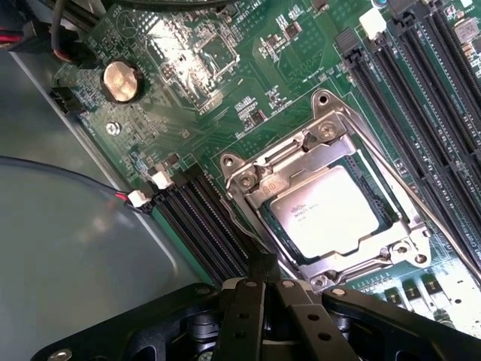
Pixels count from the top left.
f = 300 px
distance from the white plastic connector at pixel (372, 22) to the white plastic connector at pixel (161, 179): 11.4 centimeters.
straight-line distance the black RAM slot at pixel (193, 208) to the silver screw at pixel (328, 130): 8.4 centimeters.
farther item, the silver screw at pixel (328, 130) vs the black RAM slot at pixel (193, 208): The black RAM slot.
